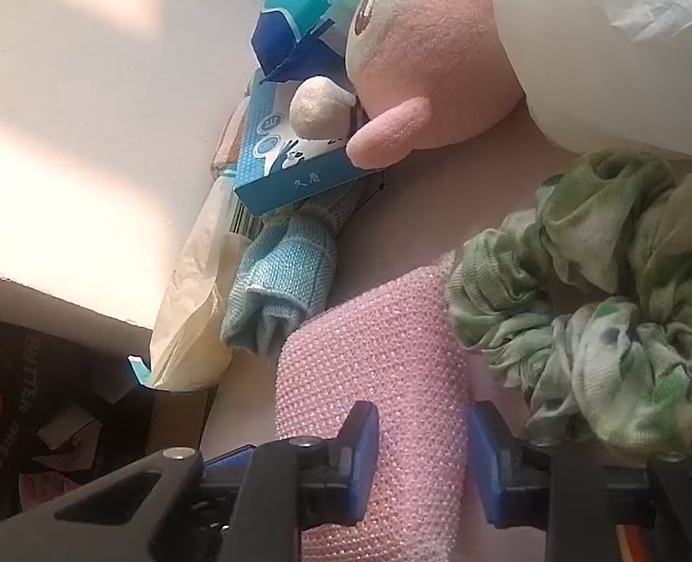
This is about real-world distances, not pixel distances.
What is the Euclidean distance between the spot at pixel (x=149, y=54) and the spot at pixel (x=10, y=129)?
0.111 metres
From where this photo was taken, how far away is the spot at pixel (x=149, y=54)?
0.355 metres
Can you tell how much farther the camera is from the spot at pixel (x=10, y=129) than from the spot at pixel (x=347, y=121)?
0.056 metres
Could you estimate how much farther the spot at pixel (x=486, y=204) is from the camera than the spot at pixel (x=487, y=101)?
0.046 metres
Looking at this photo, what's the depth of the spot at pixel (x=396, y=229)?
0.273 metres
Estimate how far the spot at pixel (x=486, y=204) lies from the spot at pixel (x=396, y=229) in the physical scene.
0.052 metres
